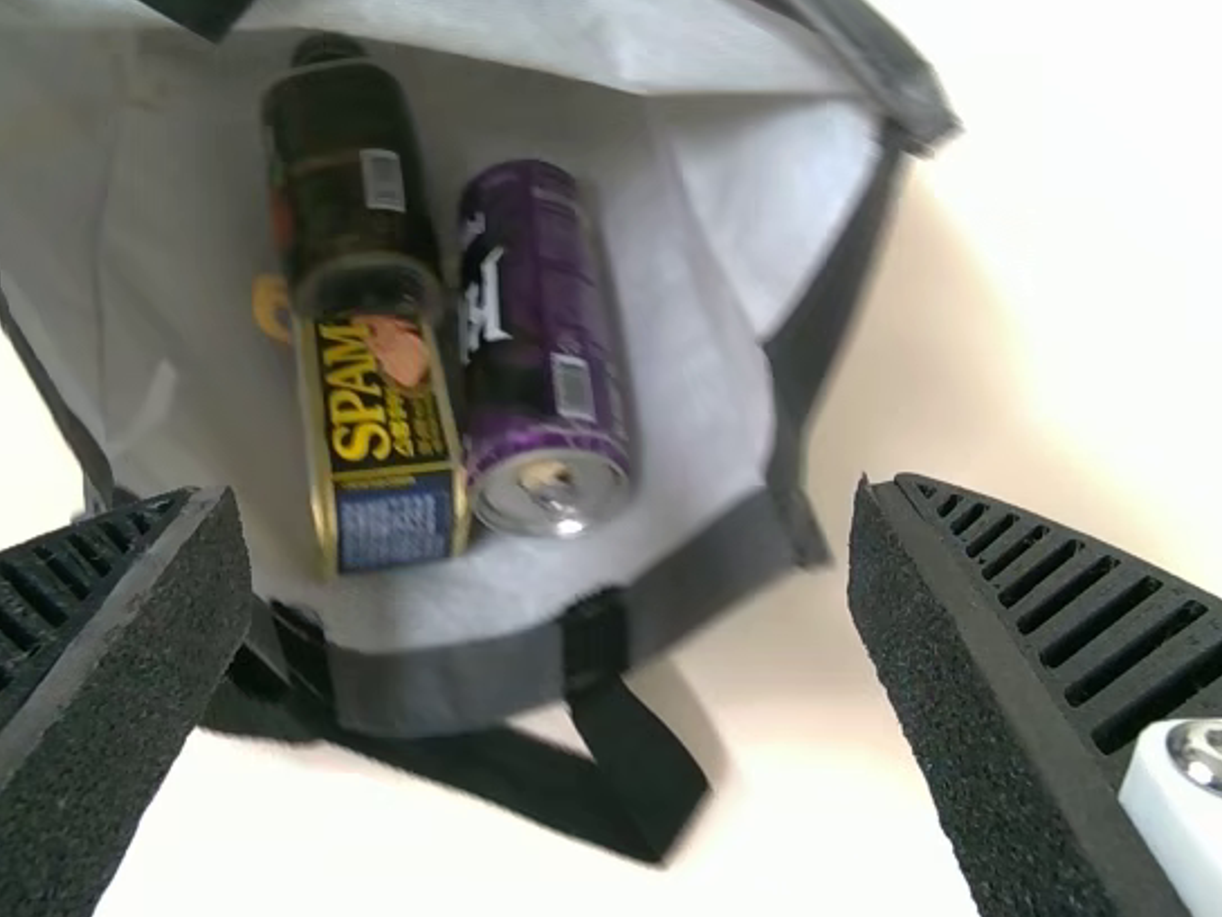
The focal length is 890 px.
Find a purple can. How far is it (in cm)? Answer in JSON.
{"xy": [549, 439], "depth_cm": 28.8}
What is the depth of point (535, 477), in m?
0.296
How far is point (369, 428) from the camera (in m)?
0.296
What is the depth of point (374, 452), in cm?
29.2
